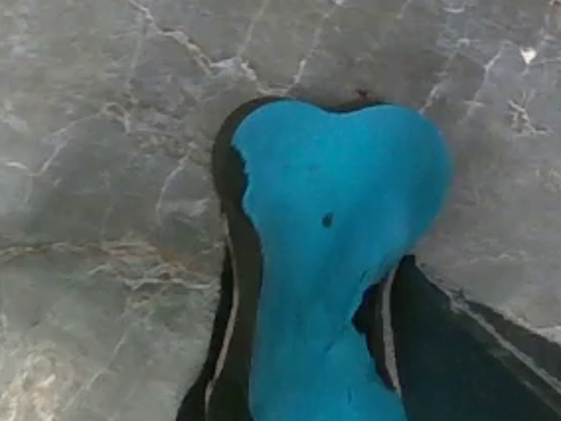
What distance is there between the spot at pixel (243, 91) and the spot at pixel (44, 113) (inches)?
1.4 in.
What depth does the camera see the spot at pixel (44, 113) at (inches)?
5.9 in.
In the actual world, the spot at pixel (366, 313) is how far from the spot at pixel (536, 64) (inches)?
2.3 in.
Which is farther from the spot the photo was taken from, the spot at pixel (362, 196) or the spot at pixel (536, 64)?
The spot at pixel (536, 64).
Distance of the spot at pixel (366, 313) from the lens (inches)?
5.8 in.
